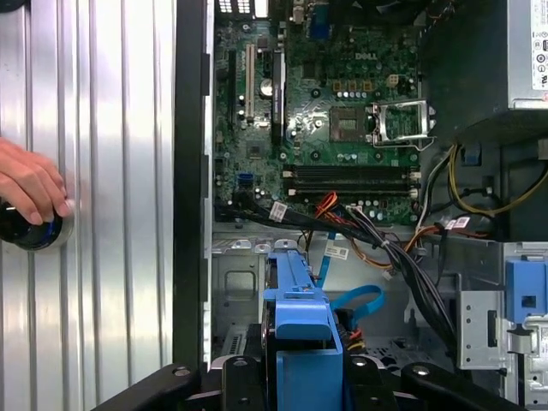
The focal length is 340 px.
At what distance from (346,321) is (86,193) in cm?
34.8

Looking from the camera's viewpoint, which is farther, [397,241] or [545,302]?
[397,241]

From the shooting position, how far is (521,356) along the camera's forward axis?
0.852 ft

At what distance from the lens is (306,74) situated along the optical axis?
0.407 metres

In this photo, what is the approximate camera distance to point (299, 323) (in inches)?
4.40

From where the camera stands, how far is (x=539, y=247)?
256 millimetres

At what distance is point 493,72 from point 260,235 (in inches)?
11.03

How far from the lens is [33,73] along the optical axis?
0.418 m

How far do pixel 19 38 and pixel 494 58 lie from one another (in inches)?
20.86

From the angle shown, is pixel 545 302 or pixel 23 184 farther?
pixel 23 184

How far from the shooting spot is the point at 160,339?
1.374ft

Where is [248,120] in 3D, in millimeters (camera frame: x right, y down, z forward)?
(-27, -105, 402)

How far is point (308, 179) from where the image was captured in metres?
0.393

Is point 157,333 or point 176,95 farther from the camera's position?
point 157,333

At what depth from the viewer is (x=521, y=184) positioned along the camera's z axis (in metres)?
0.389

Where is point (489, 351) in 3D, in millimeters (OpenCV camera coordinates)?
(168, 110, 259)

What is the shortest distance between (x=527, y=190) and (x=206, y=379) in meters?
0.410

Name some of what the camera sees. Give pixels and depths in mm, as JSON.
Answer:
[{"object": "blue carrier", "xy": [299, 295], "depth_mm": 131}]
